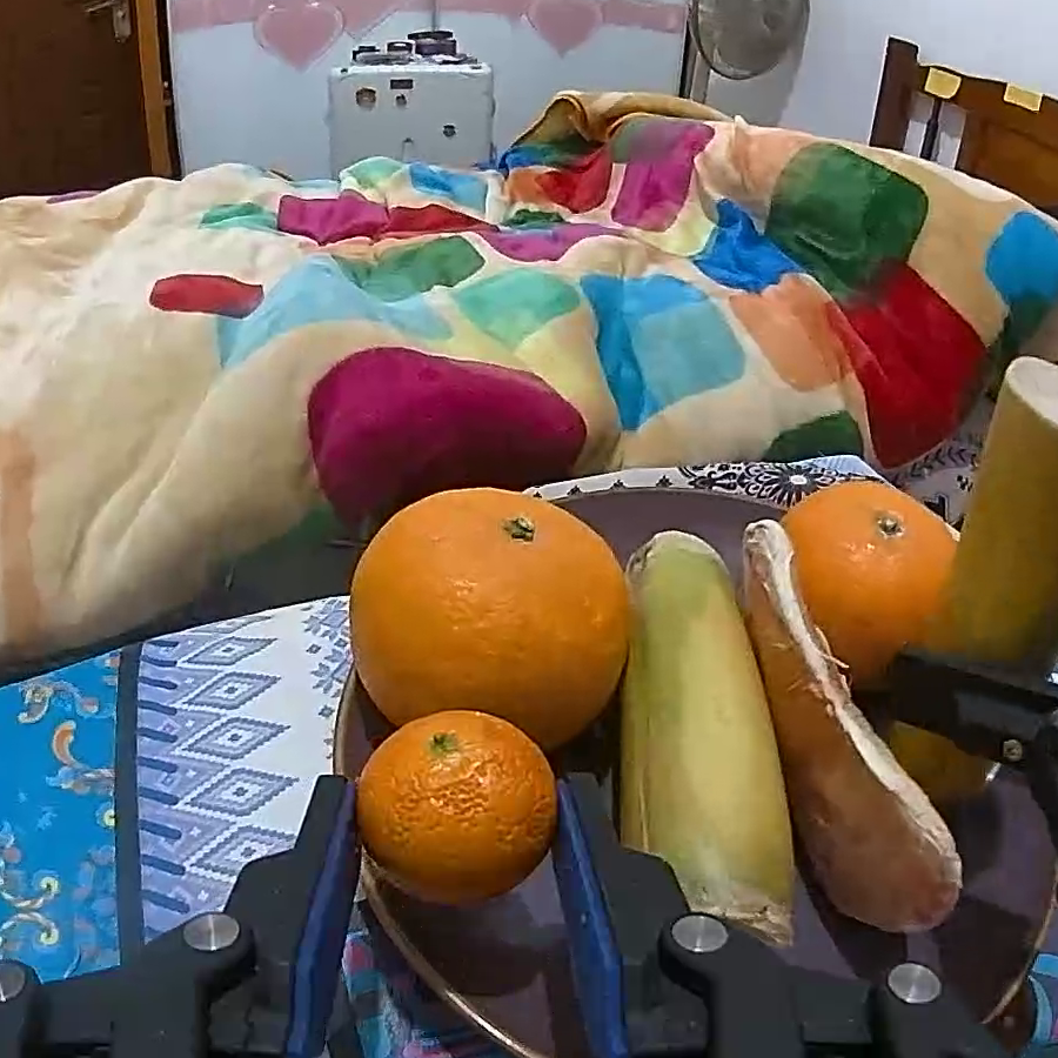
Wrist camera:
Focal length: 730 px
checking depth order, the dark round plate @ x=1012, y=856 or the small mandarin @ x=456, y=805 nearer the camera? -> The small mandarin is nearer.
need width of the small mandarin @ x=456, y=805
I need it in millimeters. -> About 30 millimeters, judging by the image.
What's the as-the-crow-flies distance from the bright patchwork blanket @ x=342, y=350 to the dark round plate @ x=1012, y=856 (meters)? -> Looks like 0.356 meters.
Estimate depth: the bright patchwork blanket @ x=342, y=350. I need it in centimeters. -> It's about 35.4 centimeters away.
